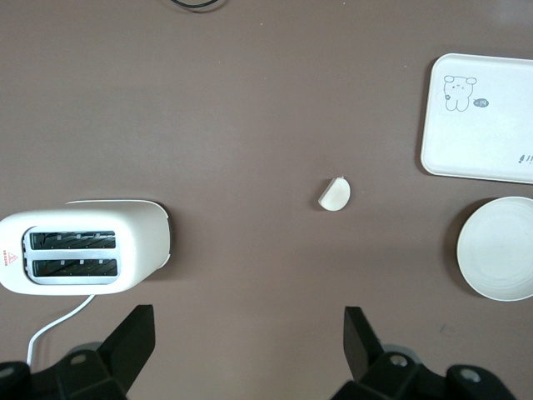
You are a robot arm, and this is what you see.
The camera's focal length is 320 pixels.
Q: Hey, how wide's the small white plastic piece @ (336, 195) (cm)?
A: 4.5 cm
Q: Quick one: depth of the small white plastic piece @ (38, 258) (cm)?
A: 49.2 cm
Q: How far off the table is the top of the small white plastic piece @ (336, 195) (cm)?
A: 3.5 cm
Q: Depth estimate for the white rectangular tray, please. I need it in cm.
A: 59.2 cm
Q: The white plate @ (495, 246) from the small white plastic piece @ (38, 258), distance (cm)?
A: 80.0 cm
